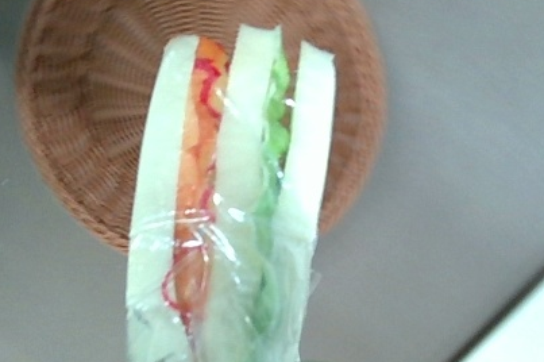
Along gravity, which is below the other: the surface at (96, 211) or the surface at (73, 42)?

the surface at (73, 42)

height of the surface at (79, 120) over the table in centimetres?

about 1.6 cm

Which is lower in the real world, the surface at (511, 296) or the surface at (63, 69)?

the surface at (511, 296)

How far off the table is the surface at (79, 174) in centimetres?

about 3.3 cm

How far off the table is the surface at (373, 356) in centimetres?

about 0.0 cm

